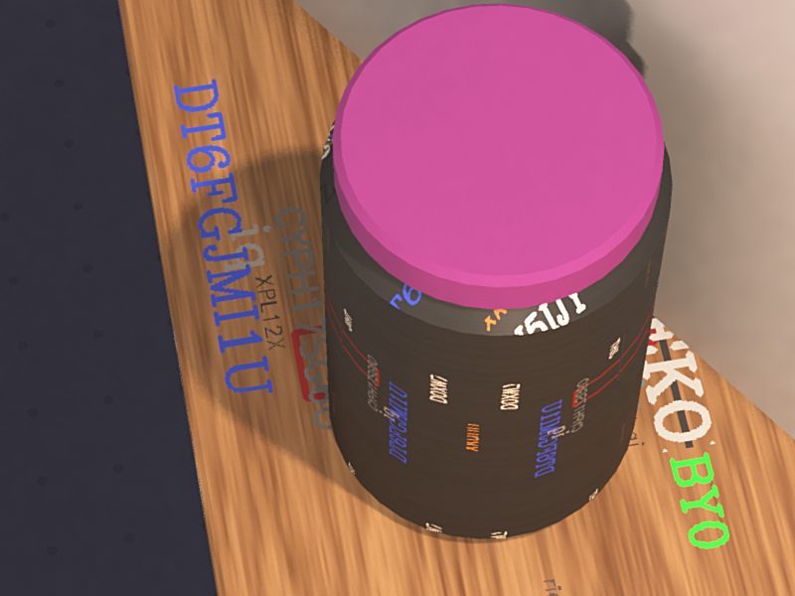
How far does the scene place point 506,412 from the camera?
2.488 feet

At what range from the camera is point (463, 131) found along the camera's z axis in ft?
2.377

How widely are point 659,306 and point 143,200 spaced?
2.914 ft

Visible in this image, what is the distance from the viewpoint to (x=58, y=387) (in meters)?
1.662

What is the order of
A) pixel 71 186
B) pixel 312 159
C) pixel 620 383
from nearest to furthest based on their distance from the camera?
pixel 620 383
pixel 312 159
pixel 71 186

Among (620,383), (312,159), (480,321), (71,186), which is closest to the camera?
(480,321)

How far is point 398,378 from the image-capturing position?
2.483 ft

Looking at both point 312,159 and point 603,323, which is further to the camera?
point 312,159

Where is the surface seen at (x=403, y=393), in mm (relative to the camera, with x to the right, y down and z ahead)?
(2, 24, 762)

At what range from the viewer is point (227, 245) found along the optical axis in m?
0.878

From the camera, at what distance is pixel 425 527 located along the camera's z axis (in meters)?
0.828

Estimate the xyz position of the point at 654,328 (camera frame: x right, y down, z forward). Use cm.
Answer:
(7.4, 0.9, 86.5)

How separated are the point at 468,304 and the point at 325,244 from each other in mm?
51

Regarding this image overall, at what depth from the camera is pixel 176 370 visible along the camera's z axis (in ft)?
5.470

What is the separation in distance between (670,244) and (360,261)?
5.15 inches

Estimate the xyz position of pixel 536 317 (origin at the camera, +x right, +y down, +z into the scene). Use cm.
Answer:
(3.3, 0.5, 72.0)

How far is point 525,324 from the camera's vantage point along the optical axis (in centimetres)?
72.0

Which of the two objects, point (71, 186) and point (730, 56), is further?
point (71, 186)

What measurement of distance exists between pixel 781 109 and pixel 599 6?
0.063 metres

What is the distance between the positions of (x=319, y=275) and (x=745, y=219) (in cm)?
14.5

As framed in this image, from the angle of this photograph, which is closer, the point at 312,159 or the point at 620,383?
the point at 620,383

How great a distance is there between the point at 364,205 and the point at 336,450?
0.147 meters

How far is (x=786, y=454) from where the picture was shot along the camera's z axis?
33.33 inches
